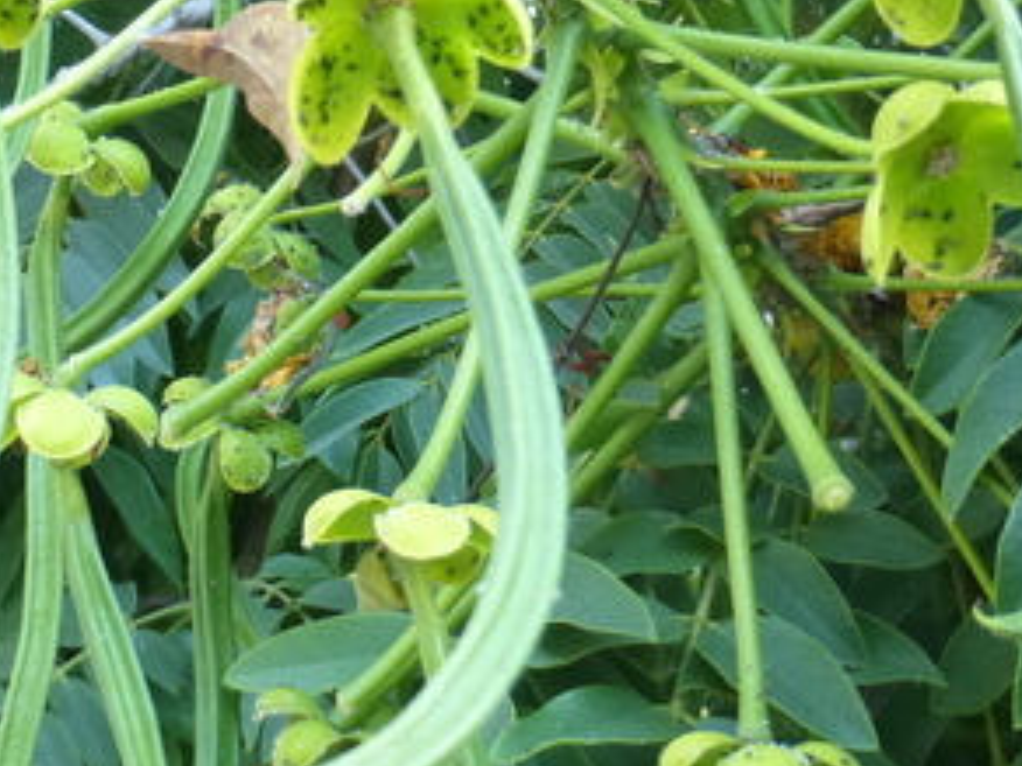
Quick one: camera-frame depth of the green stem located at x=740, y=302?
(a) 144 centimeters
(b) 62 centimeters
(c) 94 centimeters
(b) 62 centimeters
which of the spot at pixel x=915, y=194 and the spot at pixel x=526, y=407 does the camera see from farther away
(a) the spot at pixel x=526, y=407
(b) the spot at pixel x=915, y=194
(b) the spot at pixel x=915, y=194
